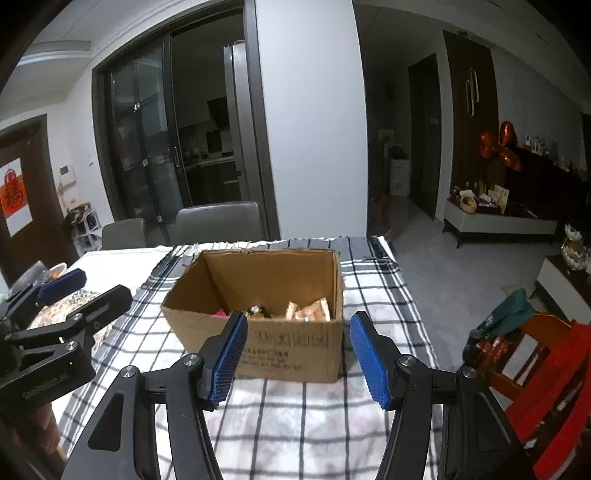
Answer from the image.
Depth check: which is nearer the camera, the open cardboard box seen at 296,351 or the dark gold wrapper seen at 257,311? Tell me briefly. The open cardboard box, I think.
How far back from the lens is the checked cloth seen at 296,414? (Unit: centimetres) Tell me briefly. Around 26.3 cm.
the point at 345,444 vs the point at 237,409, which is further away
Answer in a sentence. The point at 237,409 is further.
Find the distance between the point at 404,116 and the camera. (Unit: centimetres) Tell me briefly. About 272.0 cm.
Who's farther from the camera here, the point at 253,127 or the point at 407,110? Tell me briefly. the point at 407,110
